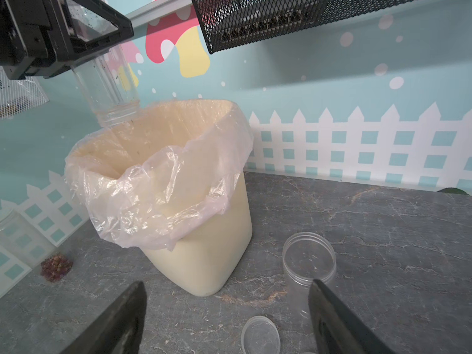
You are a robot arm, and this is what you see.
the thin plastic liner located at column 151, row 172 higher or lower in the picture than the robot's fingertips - Higher.
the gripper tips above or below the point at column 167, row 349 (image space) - Above.
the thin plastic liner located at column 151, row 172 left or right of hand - Left.
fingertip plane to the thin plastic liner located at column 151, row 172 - 11.1 centimetres.
